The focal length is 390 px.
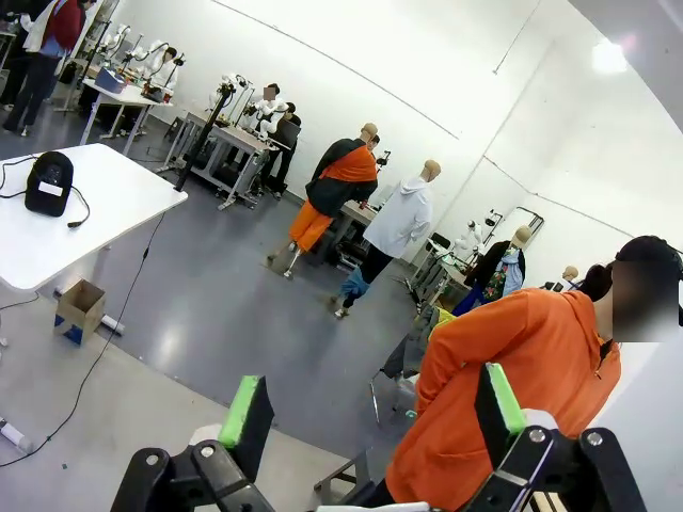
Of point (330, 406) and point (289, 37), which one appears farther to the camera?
point (289, 37)

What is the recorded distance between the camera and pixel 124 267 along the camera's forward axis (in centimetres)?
237.5

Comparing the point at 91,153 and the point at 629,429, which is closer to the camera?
the point at 91,153

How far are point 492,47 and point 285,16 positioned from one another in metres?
2.984

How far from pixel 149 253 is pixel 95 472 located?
73.02 inches

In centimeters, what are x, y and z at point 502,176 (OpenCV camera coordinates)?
(244.8, -130.4, 547.3)

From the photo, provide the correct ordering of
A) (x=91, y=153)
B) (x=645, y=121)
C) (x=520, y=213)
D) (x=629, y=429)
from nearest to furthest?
1. (x=91, y=153)
2. (x=629, y=429)
3. (x=645, y=121)
4. (x=520, y=213)

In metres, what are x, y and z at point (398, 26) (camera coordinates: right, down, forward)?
(0.791, -3.288, 4.665)

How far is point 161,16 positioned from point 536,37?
5.621 meters

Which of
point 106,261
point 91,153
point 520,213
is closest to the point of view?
point 91,153

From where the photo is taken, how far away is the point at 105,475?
1151 mm

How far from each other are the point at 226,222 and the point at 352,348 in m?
1.894

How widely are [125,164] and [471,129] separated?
4.864 metres

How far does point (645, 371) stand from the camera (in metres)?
1.591

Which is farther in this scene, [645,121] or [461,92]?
[461,92]

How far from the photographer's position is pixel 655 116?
2.980 meters

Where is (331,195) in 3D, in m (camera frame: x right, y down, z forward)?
(-0.093, -0.587, 3.397)

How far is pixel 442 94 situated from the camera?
5026mm

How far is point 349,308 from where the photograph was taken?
12.451 feet

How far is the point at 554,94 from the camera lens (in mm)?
4826

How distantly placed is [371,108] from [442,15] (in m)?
1.742

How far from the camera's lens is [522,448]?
8.3 cm

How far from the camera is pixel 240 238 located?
382.3cm
